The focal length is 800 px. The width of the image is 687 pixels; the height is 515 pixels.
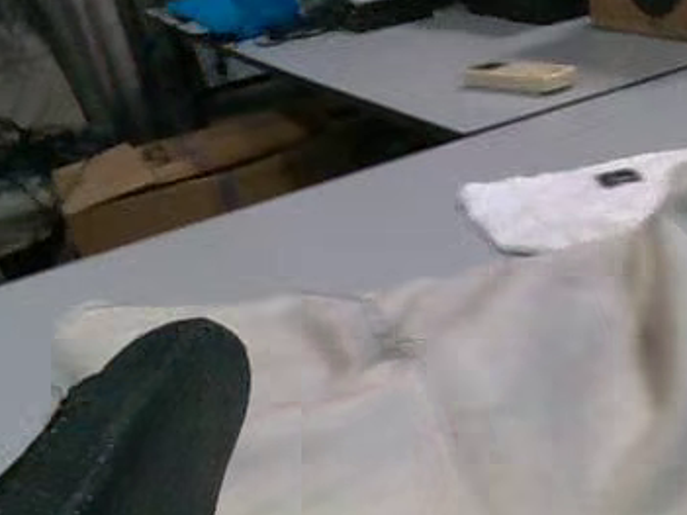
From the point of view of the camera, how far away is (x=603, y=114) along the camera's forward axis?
688mm

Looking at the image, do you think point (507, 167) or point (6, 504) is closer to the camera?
point (6, 504)

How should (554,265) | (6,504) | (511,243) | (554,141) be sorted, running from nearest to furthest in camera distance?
(6,504)
(554,265)
(511,243)
(554,141)

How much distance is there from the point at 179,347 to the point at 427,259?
41.7 cm

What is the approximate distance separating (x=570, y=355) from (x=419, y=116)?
55.3cm

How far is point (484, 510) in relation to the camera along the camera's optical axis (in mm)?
195

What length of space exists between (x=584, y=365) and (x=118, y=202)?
105.3 centimetres

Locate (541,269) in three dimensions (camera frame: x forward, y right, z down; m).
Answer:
(0.278, 0.070, 0.005)

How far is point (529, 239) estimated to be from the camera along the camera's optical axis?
19.29 inches

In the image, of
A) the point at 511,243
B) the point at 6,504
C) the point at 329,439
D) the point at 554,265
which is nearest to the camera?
the point at 6,504

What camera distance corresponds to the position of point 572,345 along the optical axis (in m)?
0.26

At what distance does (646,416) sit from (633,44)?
2.416 feet

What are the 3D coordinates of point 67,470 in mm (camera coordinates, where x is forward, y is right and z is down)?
(68, -23, 18)

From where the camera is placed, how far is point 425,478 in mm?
199

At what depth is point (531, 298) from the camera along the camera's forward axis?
0.26m

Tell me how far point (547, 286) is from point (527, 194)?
0.29 metres

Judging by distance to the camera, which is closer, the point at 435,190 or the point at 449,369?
the point at 449,369

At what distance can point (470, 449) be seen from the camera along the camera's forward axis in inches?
8.27

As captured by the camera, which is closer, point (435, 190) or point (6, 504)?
point (6, 504)

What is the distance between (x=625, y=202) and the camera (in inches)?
20.08

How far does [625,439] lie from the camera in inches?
9.09

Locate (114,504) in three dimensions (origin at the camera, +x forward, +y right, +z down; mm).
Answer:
(69, -19, 21)

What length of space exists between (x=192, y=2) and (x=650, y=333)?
127.5cm
